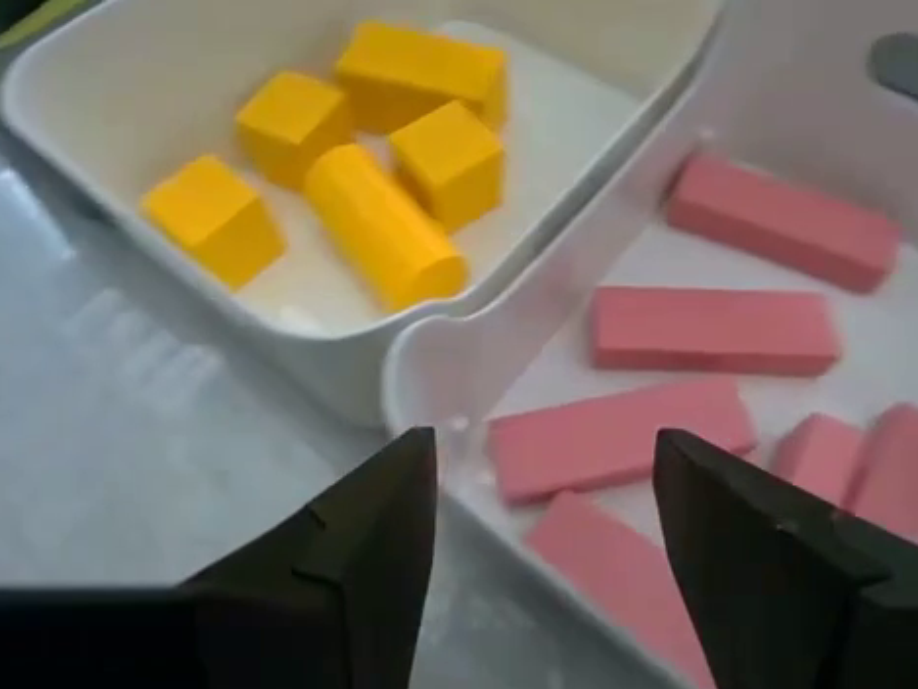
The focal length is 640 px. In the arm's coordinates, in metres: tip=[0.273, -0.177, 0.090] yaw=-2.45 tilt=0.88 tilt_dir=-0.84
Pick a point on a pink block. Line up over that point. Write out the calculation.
Pink block: at (781, 222)
Where the gripper would land: (528, 558)
Error right in the picture ≈ 0.093 m
Error up in the picture ≈ 0.114 m
Picture right, in the arm's axes = (cos(yaw), sin(yaw)) = (cos(-2.45), sin(-2.45)) = (-0.770, -0.638)
Picture up, in the arm's axes = (-sin(yaw), cos(yaw)) = (0.638, -0.770)
Move = error right × picture right + error up × picture up = 0.093 × (-0.770, -0.638) + 0.114 × (0.638, -0.770) = (0.001, -0.147) m
New position = tip + move = (0.273, -0.177) + (0.001, -0.147) = (0.274, -0.324) m
Distance to move = √(0.001² + (-0.147)²) = 0.147 m
Lined up already (within 0.02 m)? 0.147 ≥ 0.02, so no
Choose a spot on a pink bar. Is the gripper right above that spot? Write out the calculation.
Pink bar: at (664, 329)
Where the gripper would land: (528, 558)
Error right in the picture ≈ 0.046 m
Error up in the picture ≈ 0.071 m
Picture right, in the arm's axes = (cos(yaw), sin(yaw)) = (cos(-2.45), sin(-2.45)) = (-0.770, -0.638)
Picture up, in the arm's axes = (-sin(yaw), cos(yaw)) = (0.638, -0.770)
Move = error right × picture right + error up × picture up = 0.046 × (-0.770, -0.638) + 0.071 × (0.638, -0.770) = (0.010, -0.084) m
New position = tip + move = (0.273, -0.177) + (0.010, -0.084) = (0.283, -0.261) m
Distance to move = √(0.010² + (-0.084)²) = 0.085 m
Lined up (within 0.02 m)? 0.085 ≥ 0.02, so no
